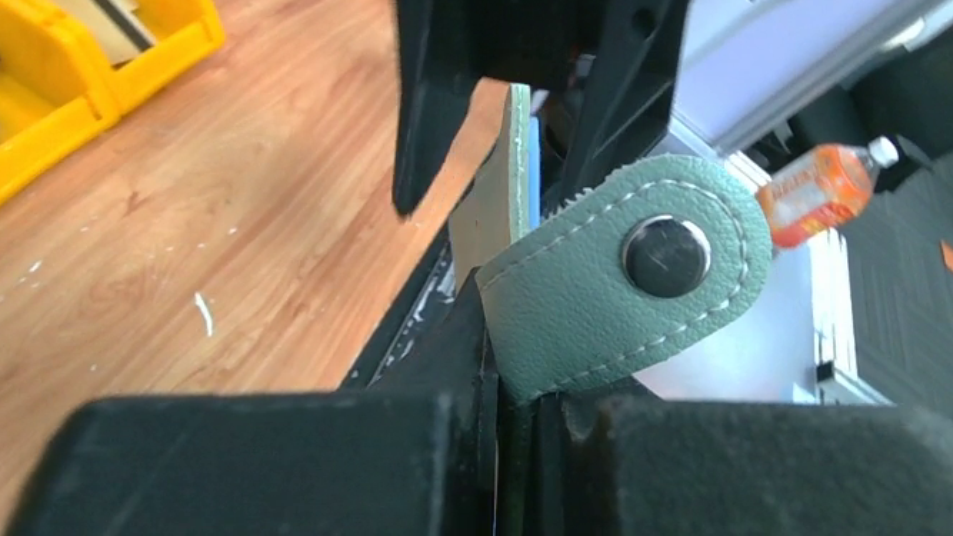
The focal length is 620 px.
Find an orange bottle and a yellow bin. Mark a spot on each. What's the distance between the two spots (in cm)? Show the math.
Orange bottle: at (815, 196), depth ~ 82.5 cm
Yellow bin: at (53, 96), depth ~ 44.4 cm
Gap across the image ~ 73.8 cm
Depth gap = 82.5 - 44.4 = 38.1 cm
Straight-line distance = sqrt(gap across the image**2 + depth gap**2) = sqrt(73.8**2 + 38.1**2) = 83.1 cm
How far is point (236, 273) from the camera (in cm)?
46.8
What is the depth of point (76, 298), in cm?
40.3
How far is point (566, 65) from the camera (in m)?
0.24
